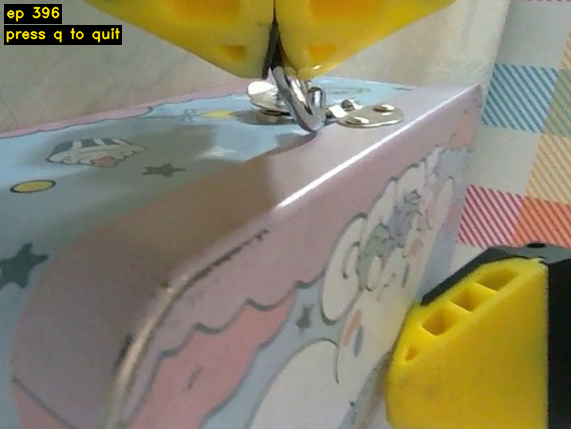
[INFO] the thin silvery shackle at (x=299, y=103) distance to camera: 9.2 centimeters
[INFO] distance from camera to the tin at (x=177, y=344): 5.0 centimeters
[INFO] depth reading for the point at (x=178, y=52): 14.3 centimeters
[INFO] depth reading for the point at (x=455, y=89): 14.2 centimeters
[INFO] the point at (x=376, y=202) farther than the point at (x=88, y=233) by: 3.8 centimeters
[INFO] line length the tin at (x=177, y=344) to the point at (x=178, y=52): 11.4 centimeters
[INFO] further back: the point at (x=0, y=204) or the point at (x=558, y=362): The point at (x=558, y=362)
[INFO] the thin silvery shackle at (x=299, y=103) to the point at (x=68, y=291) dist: 5.7 centimeters
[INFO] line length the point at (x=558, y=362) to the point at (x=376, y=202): 10.1 centimeters
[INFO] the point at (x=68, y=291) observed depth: 5.1 centimeters
